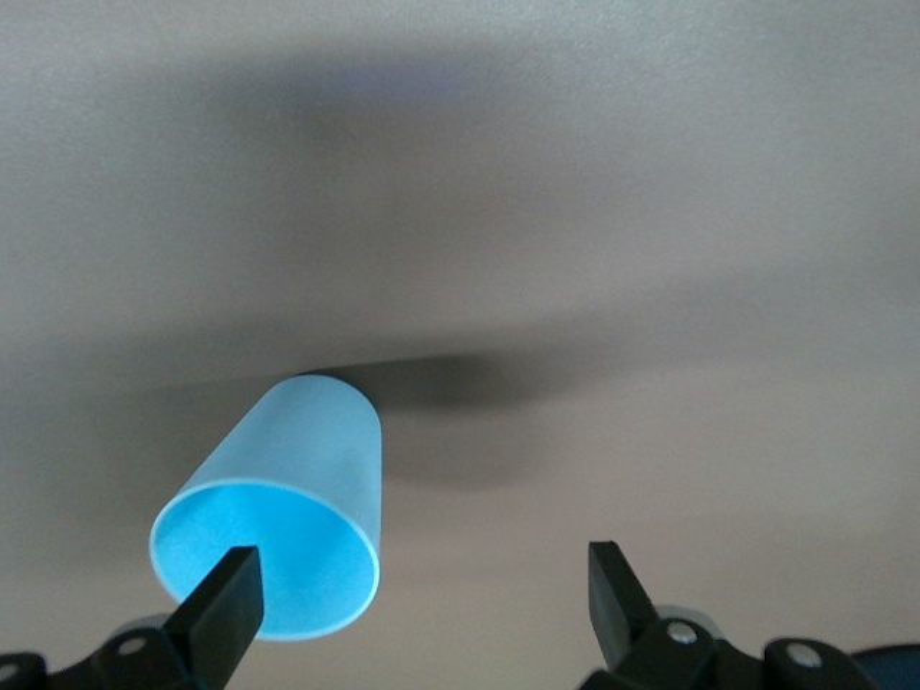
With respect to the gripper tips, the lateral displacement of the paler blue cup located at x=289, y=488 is 4.3 cm to the left.
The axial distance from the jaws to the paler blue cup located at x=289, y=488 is 1.1 cm.
